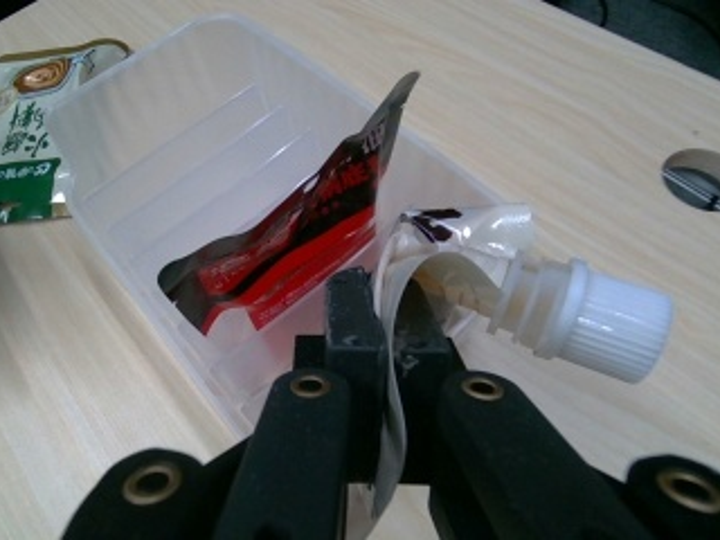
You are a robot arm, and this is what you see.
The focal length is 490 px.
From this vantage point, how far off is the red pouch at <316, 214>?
around 19.8 cm
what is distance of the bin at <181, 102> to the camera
around 30.3 cm
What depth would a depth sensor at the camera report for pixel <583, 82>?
around 36.9 cm
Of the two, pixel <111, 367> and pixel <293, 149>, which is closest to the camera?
pixel <111, 367>
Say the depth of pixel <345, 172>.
around 19.4 cm
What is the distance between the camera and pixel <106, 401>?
around 26.6 cm
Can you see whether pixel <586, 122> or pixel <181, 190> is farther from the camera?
pixel <586, 122>
